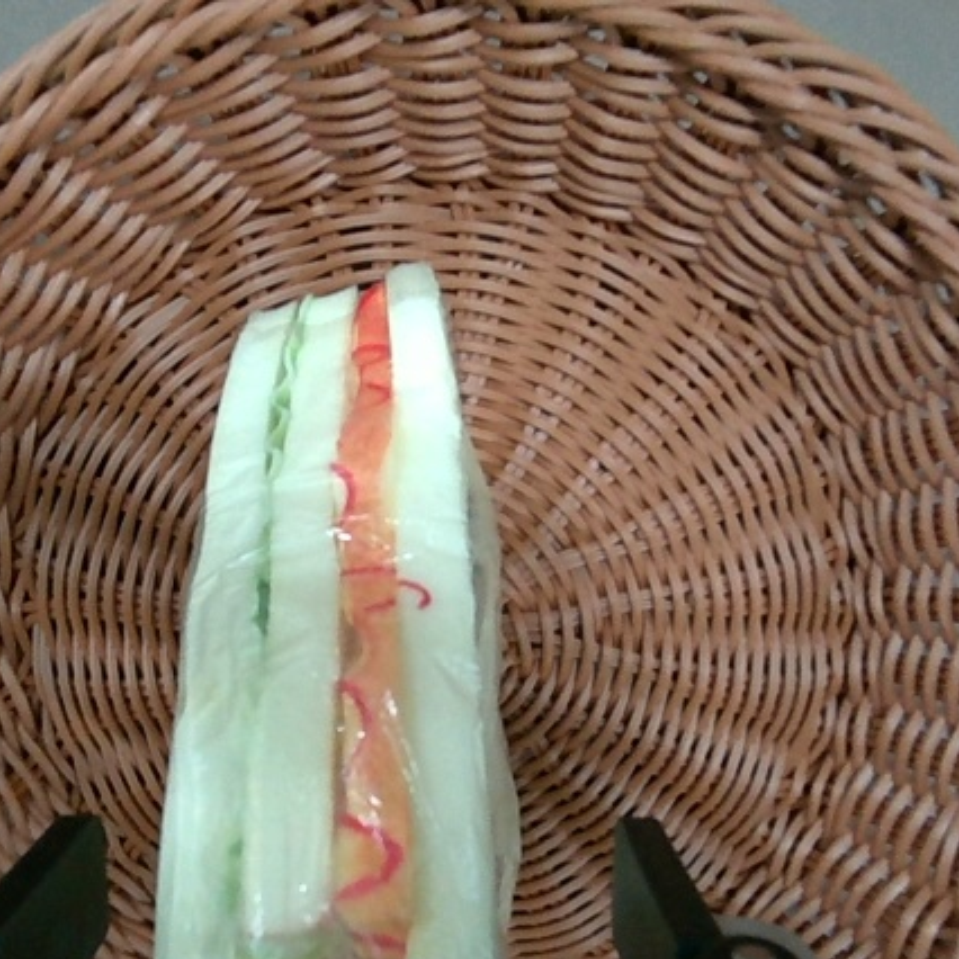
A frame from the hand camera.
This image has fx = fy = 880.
(1) Camera-to-basket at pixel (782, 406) range (cm)?
Solution: 21.8
(2) Which side of the fingers is the basket on, and how far over (cm)?
Solution: right by 10.0
(3) Looking at the wrist camera feed, what's the up/down separation between the basket and the gripper's pointing line (cm)?
Solution: up by 7.9
